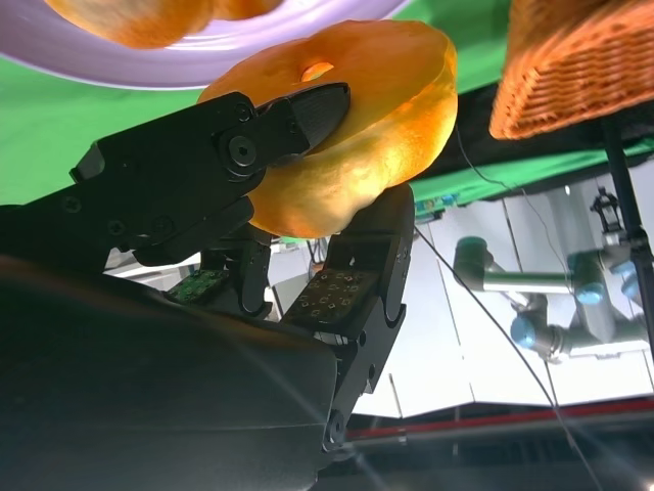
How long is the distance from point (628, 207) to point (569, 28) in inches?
26.69

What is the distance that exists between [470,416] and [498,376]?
2.086 metres

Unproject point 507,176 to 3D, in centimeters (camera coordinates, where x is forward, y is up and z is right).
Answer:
(79.3, 13.6, 35.2)

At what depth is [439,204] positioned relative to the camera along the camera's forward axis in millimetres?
961

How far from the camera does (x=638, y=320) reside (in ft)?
4.890

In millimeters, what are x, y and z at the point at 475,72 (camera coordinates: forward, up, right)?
(370, 162, 135)

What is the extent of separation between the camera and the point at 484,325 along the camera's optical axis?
2107 millimetres

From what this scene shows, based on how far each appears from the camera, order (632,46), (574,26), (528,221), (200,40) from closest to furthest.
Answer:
(574,26)
(200,40)
(632,46)
(528,221)

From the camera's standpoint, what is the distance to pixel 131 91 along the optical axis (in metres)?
0.242

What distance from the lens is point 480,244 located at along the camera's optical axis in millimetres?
1539

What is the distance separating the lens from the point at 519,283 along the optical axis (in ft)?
4.525

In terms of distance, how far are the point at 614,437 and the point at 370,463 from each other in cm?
209.1

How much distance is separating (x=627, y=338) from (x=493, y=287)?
1.910ft

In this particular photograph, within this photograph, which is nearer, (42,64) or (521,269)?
(42,64)

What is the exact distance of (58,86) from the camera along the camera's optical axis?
21.6cm

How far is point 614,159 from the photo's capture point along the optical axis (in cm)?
66.6

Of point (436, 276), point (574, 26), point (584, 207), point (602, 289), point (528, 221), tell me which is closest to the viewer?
point (574, 26)

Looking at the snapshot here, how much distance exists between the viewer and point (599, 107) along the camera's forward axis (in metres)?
0.290

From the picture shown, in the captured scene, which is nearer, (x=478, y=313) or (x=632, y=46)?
(x=632, y=46)

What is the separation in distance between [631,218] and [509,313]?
1.440 metres

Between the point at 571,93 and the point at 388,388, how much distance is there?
2.238m

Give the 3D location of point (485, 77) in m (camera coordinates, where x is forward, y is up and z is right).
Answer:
(0.391, 0.166, 0.153)
